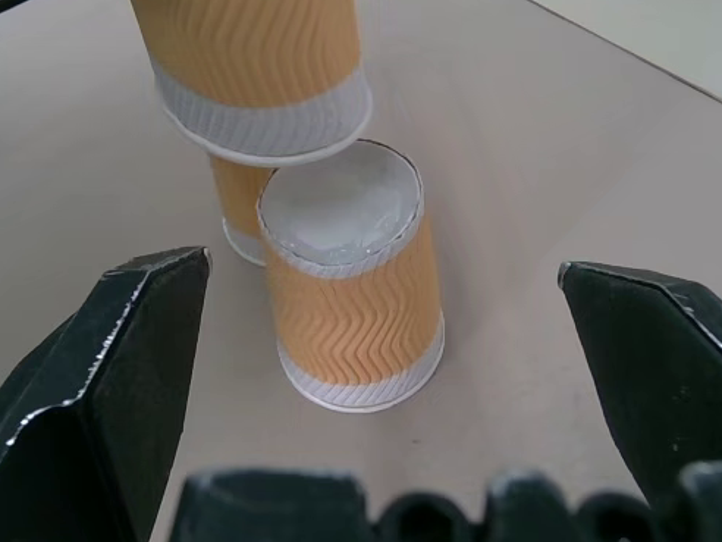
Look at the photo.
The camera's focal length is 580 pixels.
3D distance between the point at column 694, row 122 and the point at column 622, row 34 (centimeters) = 8
lens-to-point at column 88, row 309 distance (centimeters) = 7
camera range to the point at column 558, row 103 (centimeters) = 32
depth reading for the point at column 622, row 34 (centimeters) = 36
sensor-to-point at column 705, row 99 distance (centimeters) = 32
closest to lens, the point at column 366, row 432 or the point at column 694, row 122 = point at column 366, row 432
